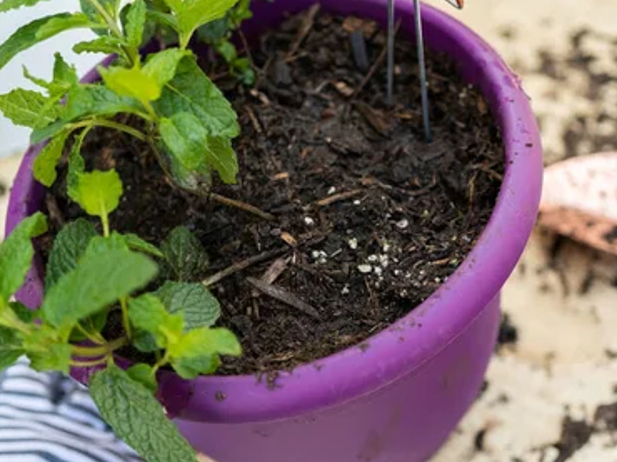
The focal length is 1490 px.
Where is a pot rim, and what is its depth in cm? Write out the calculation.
Position in the image: (437, 306)
Opposite edges: (197, 421), (517, 80)
Apparent span = sqrt((517 - 197)^2 + (421 - 80)^2) = 468 px
True span: about 19.0 cm
Distance from the camera = focal length * true span / apparent span = 1490 * 19.0 / 468 = 60.5 cm
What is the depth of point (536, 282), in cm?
82.0
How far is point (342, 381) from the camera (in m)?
0.595
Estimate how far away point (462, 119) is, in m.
0.685
